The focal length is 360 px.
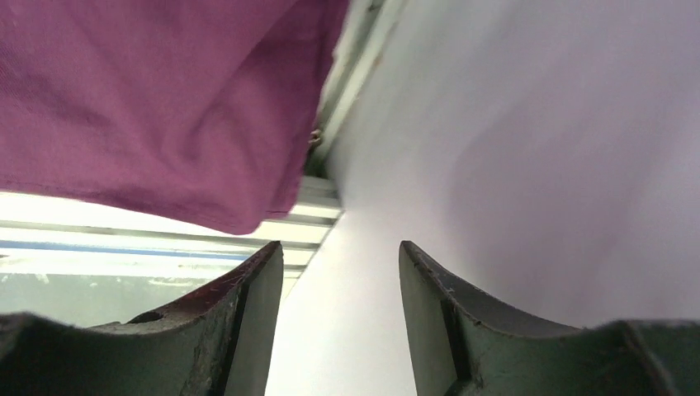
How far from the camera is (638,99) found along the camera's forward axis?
93 millimetres

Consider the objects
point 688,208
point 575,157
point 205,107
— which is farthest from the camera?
point 205,107

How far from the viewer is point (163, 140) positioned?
0.578 ft

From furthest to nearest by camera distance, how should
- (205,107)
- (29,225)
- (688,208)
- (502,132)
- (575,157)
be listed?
(29,225) > (205,107) > (502,132) > (575,157) > (688,208)

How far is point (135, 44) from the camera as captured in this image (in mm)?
142

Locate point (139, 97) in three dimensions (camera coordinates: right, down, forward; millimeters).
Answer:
(-93, -48, 158)

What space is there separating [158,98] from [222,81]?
0.030 m

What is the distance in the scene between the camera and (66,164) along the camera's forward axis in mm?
171

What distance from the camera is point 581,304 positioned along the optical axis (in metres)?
0.103

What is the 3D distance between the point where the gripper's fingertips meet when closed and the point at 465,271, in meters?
0.053

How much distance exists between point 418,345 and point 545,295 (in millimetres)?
45

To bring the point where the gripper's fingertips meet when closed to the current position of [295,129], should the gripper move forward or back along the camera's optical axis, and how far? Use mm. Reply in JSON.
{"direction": "forward", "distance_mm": 41}

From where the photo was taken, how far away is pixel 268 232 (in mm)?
248

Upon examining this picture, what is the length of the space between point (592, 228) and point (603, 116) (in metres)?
0.033

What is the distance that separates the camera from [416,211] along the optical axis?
0.577 ft

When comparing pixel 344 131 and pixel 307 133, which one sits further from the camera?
pixel 344 131

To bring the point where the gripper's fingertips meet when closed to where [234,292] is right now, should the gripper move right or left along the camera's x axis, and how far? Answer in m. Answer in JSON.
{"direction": "left", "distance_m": 0.025}

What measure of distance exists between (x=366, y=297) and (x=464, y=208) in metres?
0.093

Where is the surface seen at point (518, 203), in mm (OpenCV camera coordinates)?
(62, 0, 126)

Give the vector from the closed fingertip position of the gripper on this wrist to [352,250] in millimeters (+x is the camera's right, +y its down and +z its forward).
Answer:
(8, 10, 84)

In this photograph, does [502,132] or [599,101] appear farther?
[502,132]

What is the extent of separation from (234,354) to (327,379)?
189 mm

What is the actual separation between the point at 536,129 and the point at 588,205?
0.031 meters

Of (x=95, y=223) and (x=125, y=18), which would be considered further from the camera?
(x=95, y=223)

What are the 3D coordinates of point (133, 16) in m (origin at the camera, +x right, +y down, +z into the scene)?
(-0.081, -0.071, 0.134)

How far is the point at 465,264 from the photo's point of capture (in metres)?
0.146

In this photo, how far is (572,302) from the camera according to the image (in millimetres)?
106
